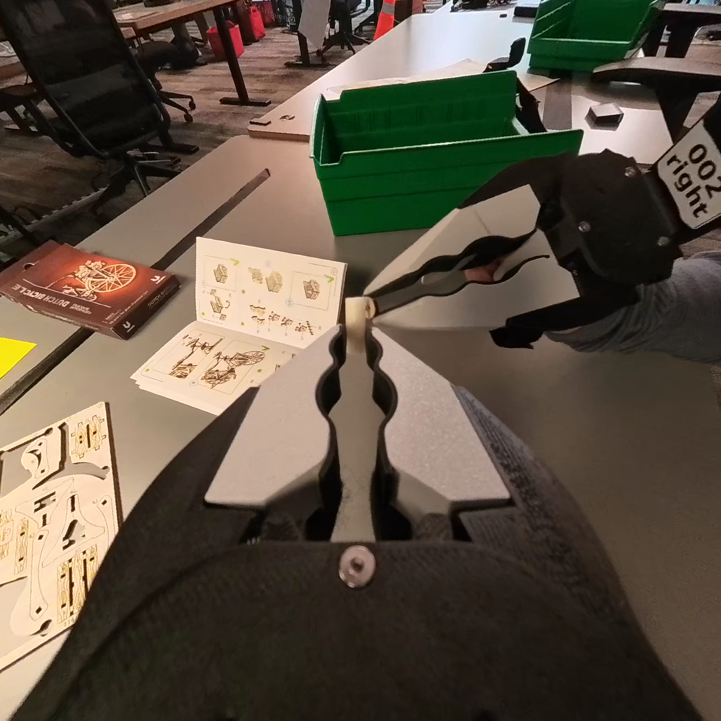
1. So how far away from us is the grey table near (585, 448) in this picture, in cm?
Approximately 22.7 cm.
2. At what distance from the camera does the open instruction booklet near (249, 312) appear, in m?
Approximately 0.309 m.
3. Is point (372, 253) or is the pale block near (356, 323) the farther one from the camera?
Point (372, 253).
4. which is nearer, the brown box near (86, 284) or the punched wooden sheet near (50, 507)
The punched wooden sheet.
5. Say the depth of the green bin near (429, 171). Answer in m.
Approximately 0.332 m.
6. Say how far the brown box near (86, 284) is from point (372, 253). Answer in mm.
Approximately 341 mm.
